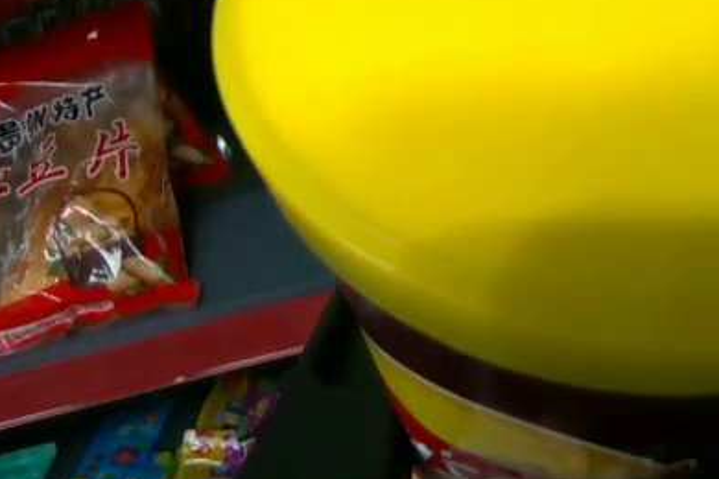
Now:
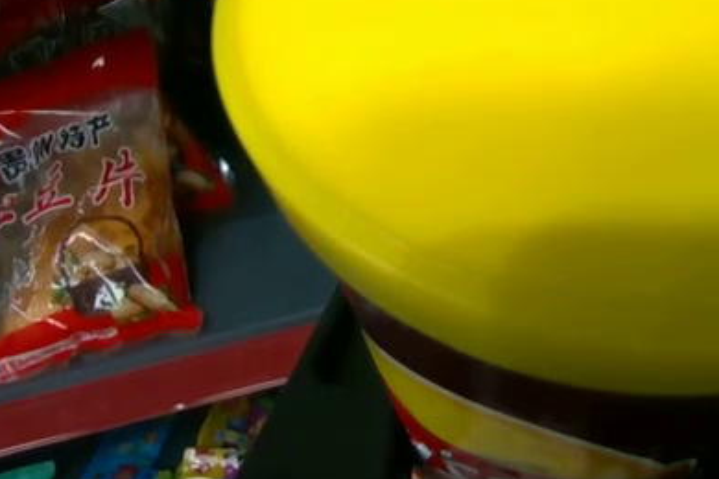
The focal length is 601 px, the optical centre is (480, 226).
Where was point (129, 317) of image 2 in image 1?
[125, 290]
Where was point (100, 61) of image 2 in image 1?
[94, 34]
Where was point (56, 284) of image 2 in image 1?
[51, 257]
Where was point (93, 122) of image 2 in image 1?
[87, 94]
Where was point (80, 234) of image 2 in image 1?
[75, 207]
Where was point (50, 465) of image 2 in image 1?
[51, 446]
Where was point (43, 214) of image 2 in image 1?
[37, 186]
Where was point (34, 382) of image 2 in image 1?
[29, 355]
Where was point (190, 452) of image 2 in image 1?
[190, 433]
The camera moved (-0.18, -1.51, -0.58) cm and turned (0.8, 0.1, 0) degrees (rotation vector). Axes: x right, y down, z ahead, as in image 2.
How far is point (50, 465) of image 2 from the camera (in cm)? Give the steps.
Same point in image 1: (51, 446)
Lens distortion: small
With the camera's turn undone = (51, 446) rotated by (-0.8, -0.1, 0) degrees = (47, 456)
Disparity in y = 456 - 465 = -9 px, too small to triangulate
Depth by eye: about 89.1 cm
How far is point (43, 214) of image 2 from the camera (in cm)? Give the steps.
Same point in image 1: (37, 186)
Lens distortion: small
With the camera's turn undone = (37, 186) rotated by (-0.8, -0.1, 0) degrees = (36, 194)
Disparity in y = 194 - 214 = -20 px
Pixels from centre = 194 - 226 = -32 px
Depth = (focal length * move down - pixels from centre * move ahead) / disparity = (601 * (-1.51) - (-32) * (-0.58)) / (-20) = (-907.51 - 18.56) / (-20) = -926.07 / (-20) = 46.3 cm
